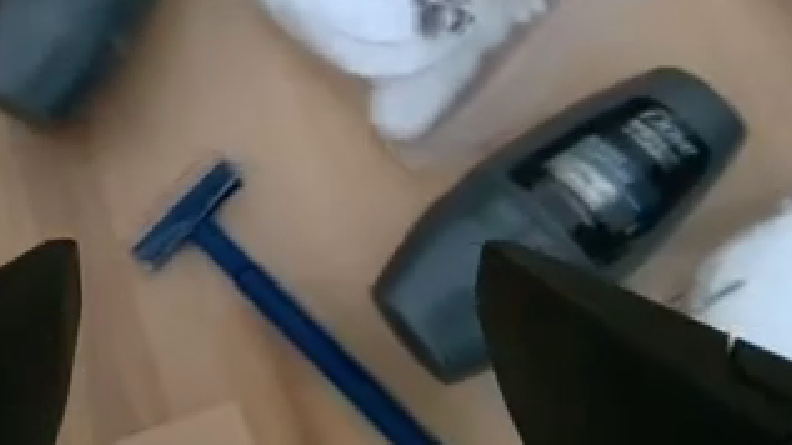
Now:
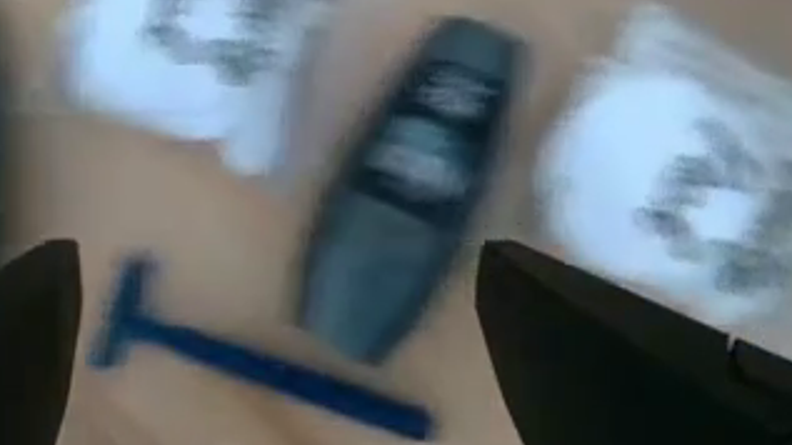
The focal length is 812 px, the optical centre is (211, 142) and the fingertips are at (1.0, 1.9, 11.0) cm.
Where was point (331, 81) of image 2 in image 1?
[515, 83]
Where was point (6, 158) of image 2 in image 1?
[155, 3]
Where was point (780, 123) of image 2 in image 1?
out of view
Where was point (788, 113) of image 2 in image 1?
out of view
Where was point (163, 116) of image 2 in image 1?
[330, 34]
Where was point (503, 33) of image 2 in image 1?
[730, 109]
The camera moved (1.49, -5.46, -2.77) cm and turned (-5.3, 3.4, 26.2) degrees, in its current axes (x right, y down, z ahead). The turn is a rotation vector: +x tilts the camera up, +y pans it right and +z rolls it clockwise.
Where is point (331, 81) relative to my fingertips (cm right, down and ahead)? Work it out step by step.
In image 1: (515, 83)
Lens distortion: small
With the camera's turn undone = (515, 83) rotated by (5.3, -3.4, -26.2) degrees = (394, -107)
Shift in y = -107 - 81 = -188 px
Pixels from centre = -107 - 142 = -249 px
Depth = (focal length * move down - pixels from centre * move ahead) / shift = (812 * (-5.46) - (-249) * (-2.77)) / (-188) = (-4433.52 - 689.73) / (-188) = -5123.25 / (-188) = 27.3 cm
Right of the camera = (x - centre x) * depth / focal length = (331 - 211) * 27.3 / 812 = 4.0 cm
Down from the camera = (y - centre y) * depth / focal length = (81 - 142) * 27.3 / 812 = -2.1 cm
Offset = (right, down, depth) - fingertips = (4.0, -2.1, 27.3) - (1.0, 1.9, 11.0) = (3.0, -4.0, 16.3) cm
Would the fingertips close on that exact spot? no
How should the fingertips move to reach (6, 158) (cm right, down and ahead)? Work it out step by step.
In image 1: (155, 3)
Lens distortion: small
With the camera's turn undone = (155, 3) rotated by (5.3, -3.4, -26.2) degrees = (32, -23)
Shift in y = -23 - 158 = -181 px
Pixels from centre = -23 - 142 = -165 px
Depth = (focal length * move down - pixels from centre * move ahead) / shift = (812 * (-5.46) - (-165) * (-2.77)) / (-181) = (-4433.52 - 457.05) / (-181) = -4890.57 / (-181) = 27.0 cm
Right of the camera = (x - centre x) * depth / focal length = (6 - 211) * 27.0 / 812 = -6.8 cm
Down from the camera = (y - centre y) * depth / focal length = (158 - 142) * 27.0 / 812 = 0.5 cm
Offset = (right, down, depth) - fingertips = (-6.8, 0.5, 27.0) - (1.0, 1.9, 11.0) = (-7.8, -1.4, 16.0) cm
Would the fingertips close on that exact spot? no
